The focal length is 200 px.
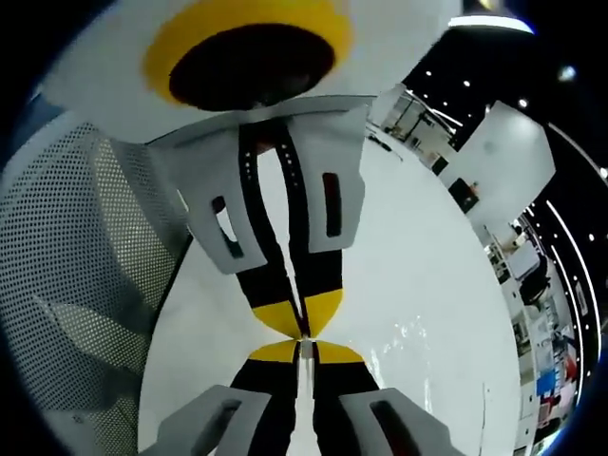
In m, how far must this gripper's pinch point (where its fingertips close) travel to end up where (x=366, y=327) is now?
0.112

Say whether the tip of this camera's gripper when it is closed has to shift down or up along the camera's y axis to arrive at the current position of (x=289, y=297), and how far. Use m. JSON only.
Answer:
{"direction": "up", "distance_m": 0.024}

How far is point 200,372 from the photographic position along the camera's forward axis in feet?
0.385

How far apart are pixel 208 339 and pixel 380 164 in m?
0.689

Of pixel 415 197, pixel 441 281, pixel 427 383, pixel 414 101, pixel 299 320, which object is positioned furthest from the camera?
pixel 414 101

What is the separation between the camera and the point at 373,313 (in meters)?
0.227

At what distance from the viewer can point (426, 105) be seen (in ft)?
11.316

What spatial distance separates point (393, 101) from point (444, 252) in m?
5.325

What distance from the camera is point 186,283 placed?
0.516 ft

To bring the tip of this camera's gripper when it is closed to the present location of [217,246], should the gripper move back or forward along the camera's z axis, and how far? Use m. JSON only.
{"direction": "back", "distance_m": 0.042}

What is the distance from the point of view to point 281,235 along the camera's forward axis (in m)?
0.243

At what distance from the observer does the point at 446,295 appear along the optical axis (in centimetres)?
32.7

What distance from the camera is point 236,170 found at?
2.70 inches

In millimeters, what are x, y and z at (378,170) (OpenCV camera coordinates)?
(229, -219, 568)

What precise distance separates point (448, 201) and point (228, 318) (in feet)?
3.889

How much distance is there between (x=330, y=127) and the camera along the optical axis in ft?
0.200

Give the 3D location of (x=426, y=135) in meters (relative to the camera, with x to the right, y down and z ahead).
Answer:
(2.978, -2.596, 3.762)

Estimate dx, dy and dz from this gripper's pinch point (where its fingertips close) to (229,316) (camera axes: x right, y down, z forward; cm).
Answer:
(-7.8, 1.2, 3.1)

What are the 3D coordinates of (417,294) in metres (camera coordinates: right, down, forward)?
(0.187, 0.091, 0.286)

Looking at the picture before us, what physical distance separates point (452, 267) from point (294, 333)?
49.8cm

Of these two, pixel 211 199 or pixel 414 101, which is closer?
pixel 211 199

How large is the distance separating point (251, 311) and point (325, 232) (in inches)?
4.85

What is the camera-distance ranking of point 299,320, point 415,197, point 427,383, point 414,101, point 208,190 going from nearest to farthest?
point 208,190 < point 299,320 < point 427,383 < point 415,197 < point 414,101

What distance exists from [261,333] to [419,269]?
309 mm

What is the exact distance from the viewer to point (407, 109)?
3.839 m

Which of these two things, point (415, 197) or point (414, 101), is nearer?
point (415, 197)

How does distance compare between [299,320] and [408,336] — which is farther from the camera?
[408,336]
